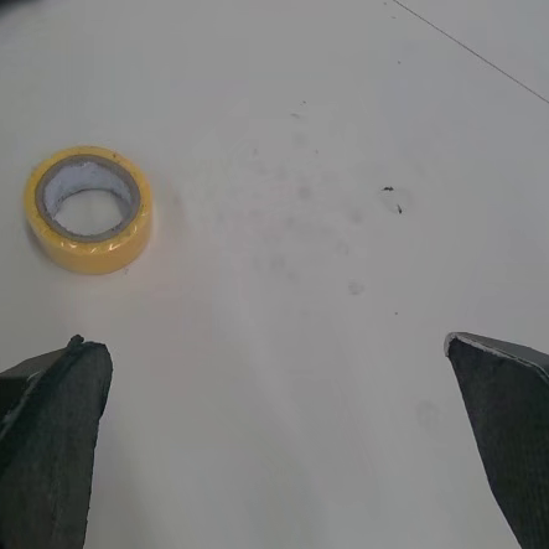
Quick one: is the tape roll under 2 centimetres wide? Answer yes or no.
No

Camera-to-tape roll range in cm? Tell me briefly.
Somewhere near 19.2 centimetres.

